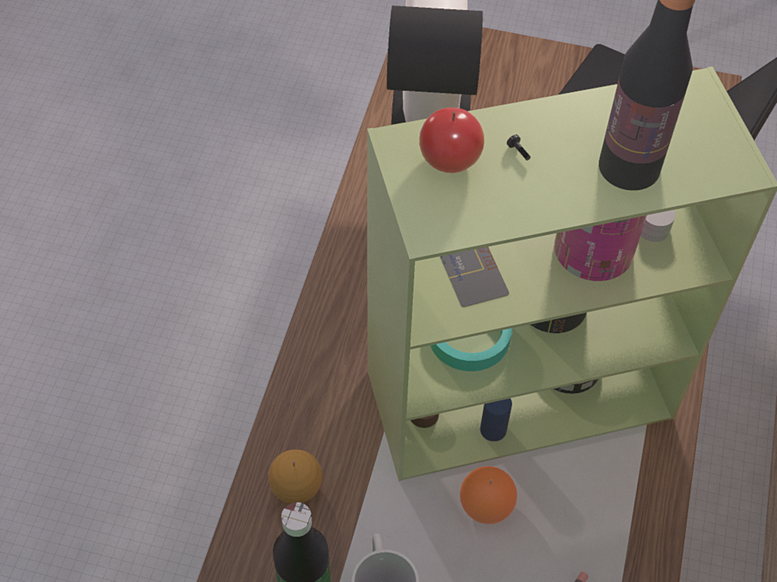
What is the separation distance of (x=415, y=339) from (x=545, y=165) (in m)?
0.223

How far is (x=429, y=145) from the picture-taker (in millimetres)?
1112

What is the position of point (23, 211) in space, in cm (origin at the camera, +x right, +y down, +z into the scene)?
(-77.2, -16.9, 252.3)

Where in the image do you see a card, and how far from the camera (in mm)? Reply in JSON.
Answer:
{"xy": [474, 276], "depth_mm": 1269}

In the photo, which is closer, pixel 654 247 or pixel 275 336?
pixel 654 247

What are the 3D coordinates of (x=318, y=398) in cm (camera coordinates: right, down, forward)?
(-9.1, 13.9, 154.6)

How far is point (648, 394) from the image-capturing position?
5.080 feet

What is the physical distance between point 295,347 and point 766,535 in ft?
3.355

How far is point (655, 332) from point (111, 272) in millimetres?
1351

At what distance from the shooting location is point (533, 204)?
1.127 meters

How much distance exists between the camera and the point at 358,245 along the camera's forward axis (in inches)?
66.35

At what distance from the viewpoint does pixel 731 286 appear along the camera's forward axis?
1.283 m

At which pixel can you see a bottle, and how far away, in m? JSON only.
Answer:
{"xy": [300, 548], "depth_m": 1.237}

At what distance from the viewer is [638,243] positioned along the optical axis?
1.297m

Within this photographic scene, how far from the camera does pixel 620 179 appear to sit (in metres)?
1.129

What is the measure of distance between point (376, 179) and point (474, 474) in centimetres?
42.5

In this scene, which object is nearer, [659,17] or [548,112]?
[659,17]

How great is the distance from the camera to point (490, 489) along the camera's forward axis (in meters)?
1.407

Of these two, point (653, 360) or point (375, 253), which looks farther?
point (653, 360)
